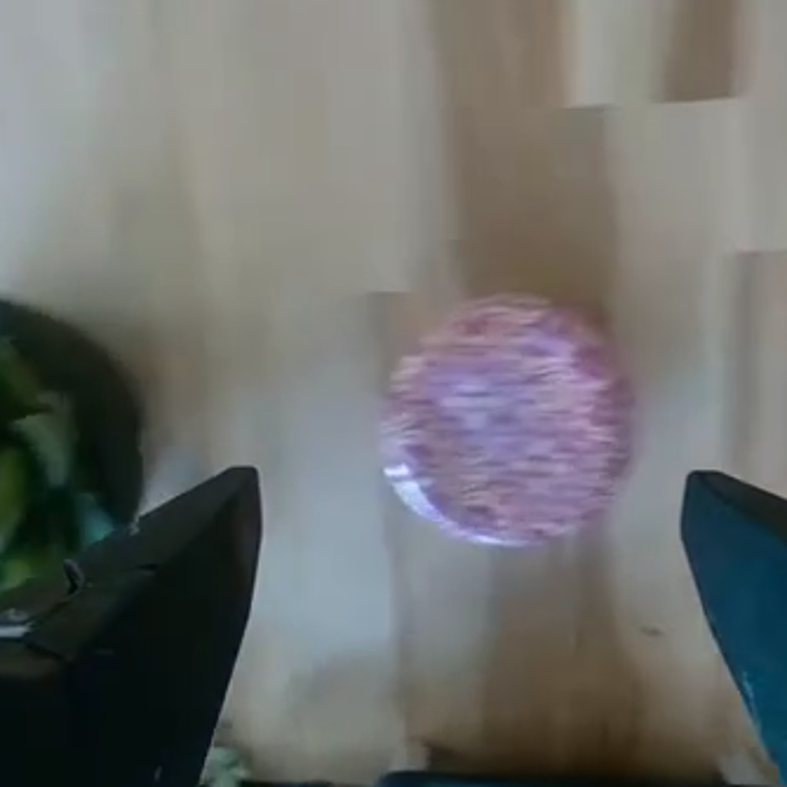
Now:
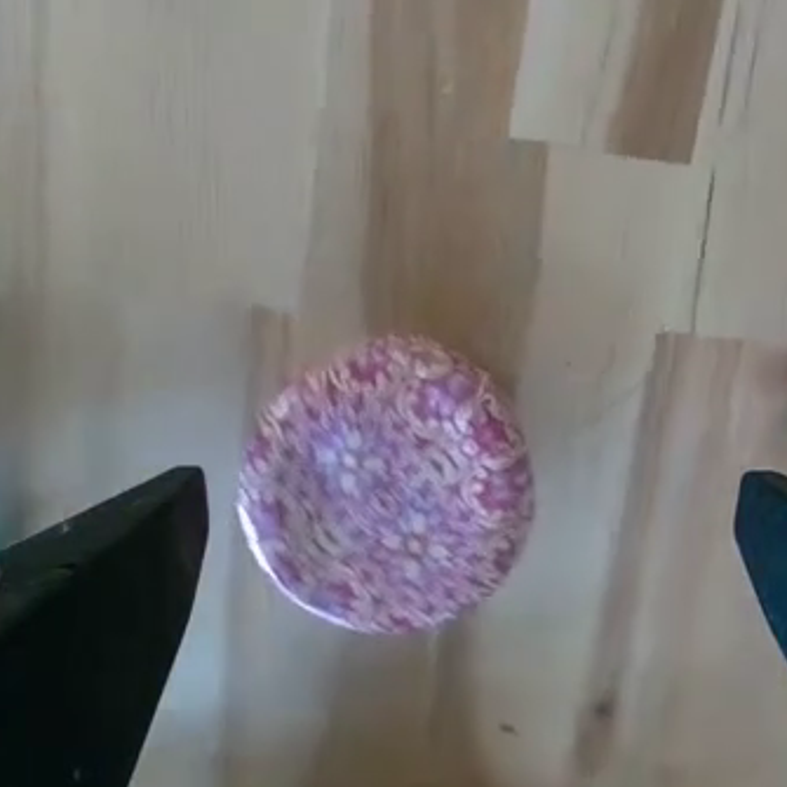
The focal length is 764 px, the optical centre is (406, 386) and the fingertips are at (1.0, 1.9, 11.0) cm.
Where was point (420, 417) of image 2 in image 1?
[526, 357]
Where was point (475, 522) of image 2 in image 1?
[589, 439]
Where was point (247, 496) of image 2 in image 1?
[397, 443]
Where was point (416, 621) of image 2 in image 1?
[552, 531]
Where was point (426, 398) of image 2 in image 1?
[529, 340]
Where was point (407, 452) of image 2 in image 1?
[520, 387]
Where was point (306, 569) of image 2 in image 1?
[454, 498]
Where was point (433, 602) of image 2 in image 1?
[564, 513]
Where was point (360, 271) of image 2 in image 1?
[456, 246]
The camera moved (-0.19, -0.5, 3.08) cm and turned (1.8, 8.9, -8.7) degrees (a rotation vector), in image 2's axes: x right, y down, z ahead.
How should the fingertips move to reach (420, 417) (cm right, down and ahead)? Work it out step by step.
Match in image 1: (526, 357)
Lens distortion: small
Corrected for the turn = (526, 357) rotated by (-1.8, -8.9, 8.7) degrees = (408, 390)
Shift in y = 390 − 417 = -27 px
Pixels from centre = 390 − 386 = 4 px
Depth = (focal length × move down − pixels from centre × move ahead) ÷ shift = (764 × (-0.5) − 4 × 3.08) ÷ (-27) = (-382 − 12.32) ÷ (-27) = -394.32 ÷ (-27) = 14.6 cm
Right of the camera = (x − centre x) × depth ÷ focal length = (420 − 406) × 14.6 ÷ 764 = 0.3 cm
Down from the camera = (y − centre y) × depth ÷ focal length = (417 − 386) × 14.6 ÷ 764 = 0.6 cm
Offset = (right, down, depth) − fingertips = (0.3, 0.6, 14.6) − (1.0, 1.9, 11.0) = (-0.7, -1.3, 3.6) cm
Would closing now pinch that exact spot? no
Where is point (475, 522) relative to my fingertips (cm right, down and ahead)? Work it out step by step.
Match in image 1: (589, 439)
Lens distortion: small
Corrected for the turn = (589, 439) rotated by (-1.8, -8.9, 8.7) degrees = (456, 479)
Shift in y = 479 − 522 = -43 px
Pixels from centre = 479 − 386 = 93 px
Depth = (focal length × move down − pixels from centre × move ahead) ÷ shift = (764 × (-0.5) − 93 × 3.08) ÷ (-43) = (-382 − 286.44) ÷ (-43) = -668.44 ÷ (-43) = 15.5 cm
Right of the camera = (x − centre x) × depth ÷ focal length = (475 − 406) × 15.5 ÷ 764 = 1.4 cm
Down from the camera = (y − centre y) × depth ÷ focal length = (522 − 386) × 15.5 ÷ 764 = 2.8 cm
Offset = (right, down, depth) − fingertips = (1.4, 2.8, 15.5) − (1.0, 1.9, 11.0) = (0.4, 0.9, 4.5) cm
Would closing now pinch that exact spot? no
